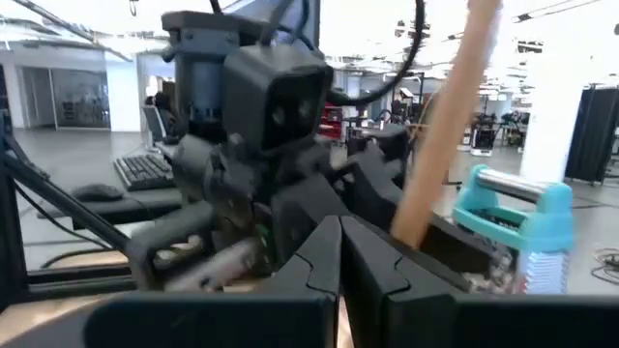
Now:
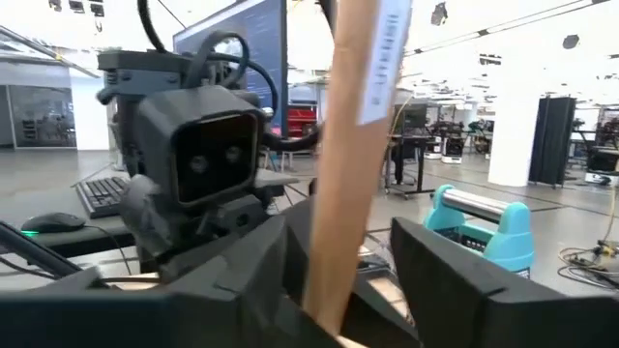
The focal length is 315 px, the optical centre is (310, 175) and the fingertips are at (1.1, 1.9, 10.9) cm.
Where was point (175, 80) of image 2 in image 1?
[235, 42]
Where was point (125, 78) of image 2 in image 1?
[188, 37]
